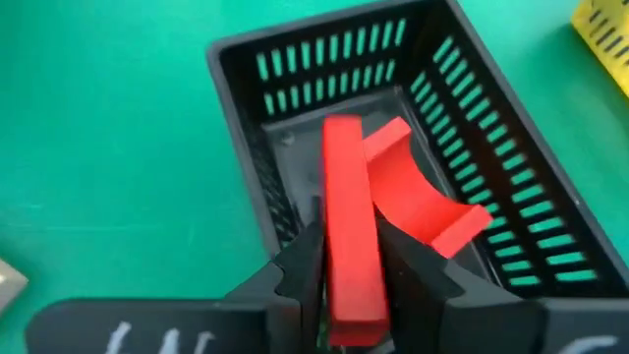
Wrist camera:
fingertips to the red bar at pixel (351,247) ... 2.1cm
